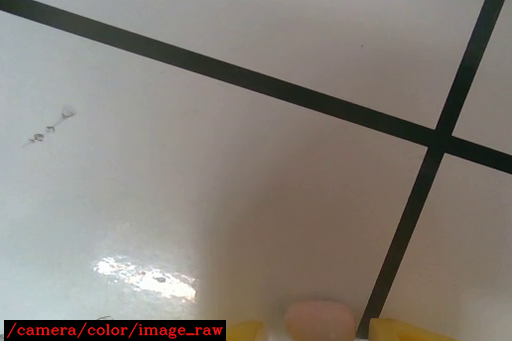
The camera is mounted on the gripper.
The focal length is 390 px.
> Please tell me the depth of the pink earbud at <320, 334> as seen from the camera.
9.2 centimeters.
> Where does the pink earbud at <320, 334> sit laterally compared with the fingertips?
Right 0.1 centimeters.
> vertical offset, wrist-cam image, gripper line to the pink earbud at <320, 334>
Up 0.2 centimeters.
